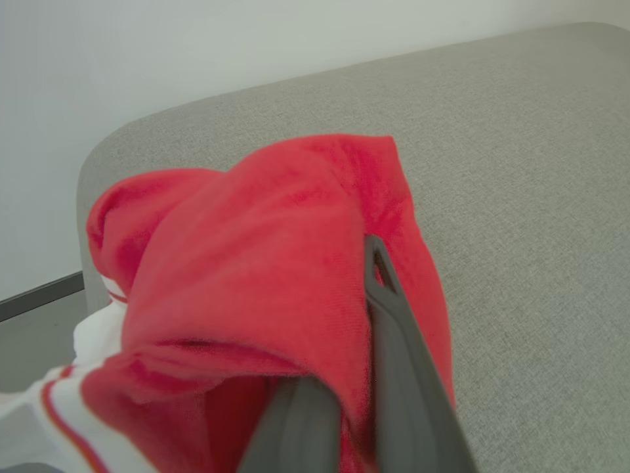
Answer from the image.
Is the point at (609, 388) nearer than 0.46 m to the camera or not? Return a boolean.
true
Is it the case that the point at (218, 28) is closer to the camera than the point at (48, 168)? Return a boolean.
true
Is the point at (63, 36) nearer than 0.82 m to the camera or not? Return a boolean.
true
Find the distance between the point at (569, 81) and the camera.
0.414 m
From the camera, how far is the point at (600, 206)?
0.285 m
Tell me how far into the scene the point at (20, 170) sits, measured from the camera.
0.433 m
